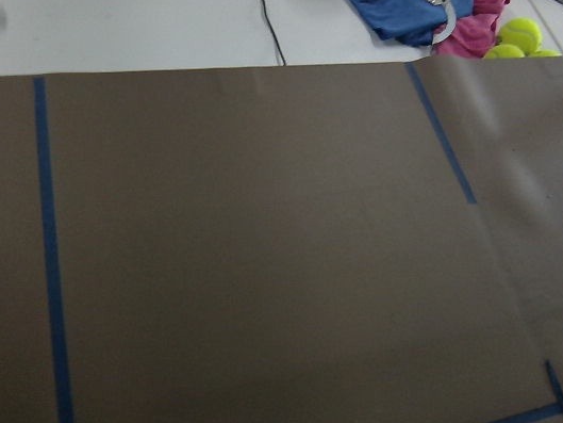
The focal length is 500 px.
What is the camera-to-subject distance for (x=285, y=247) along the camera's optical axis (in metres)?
0.44

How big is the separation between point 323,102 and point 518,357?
31.0 cm

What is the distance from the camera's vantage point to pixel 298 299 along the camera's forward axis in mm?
419

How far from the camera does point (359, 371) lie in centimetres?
40.2

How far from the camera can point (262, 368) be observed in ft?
1.27

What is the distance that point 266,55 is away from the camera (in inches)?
27.29

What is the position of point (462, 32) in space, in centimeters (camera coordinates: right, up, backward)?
(28.1, 27.8, -77.1)

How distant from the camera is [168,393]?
0.36 m

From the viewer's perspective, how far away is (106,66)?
0.63m

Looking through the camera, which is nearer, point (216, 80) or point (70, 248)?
point (70, 248)

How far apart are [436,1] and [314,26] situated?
8.27 inches

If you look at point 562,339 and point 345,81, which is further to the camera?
point 345,81

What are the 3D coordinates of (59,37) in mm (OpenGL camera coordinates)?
(-280, 219, -633)

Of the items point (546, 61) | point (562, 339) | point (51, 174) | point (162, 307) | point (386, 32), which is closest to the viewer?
point (162, 307)

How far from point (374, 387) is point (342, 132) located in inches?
9.89

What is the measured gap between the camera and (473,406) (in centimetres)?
40.9

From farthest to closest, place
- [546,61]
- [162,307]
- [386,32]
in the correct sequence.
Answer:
[386,32]
[546,61]
[162,307]

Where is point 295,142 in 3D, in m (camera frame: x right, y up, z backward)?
(0.014, 0.069, -0.492)

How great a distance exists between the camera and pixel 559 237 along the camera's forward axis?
20.12 inches

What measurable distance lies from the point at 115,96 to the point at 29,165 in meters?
0.10

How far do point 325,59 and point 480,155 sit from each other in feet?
0.92

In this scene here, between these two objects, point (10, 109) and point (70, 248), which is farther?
point (10, 109)

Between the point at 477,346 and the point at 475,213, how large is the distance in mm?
138
